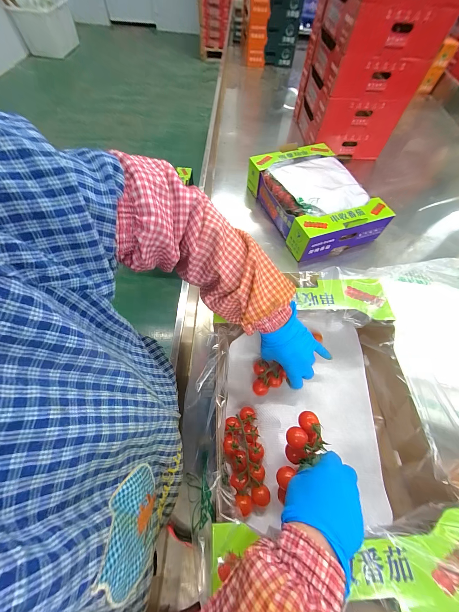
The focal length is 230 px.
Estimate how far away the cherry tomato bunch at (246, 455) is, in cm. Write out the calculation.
Opposite edges: (242, 407), (262, 509)
Actual size ≈ 15.3 cm
Size in the image = sqrt((262 - 242)^2 + (509 - 407)^2) = 104 px
Depth = focal length * actual size / size in the image = 230 * 15.3 / 104 = 33.8 cm
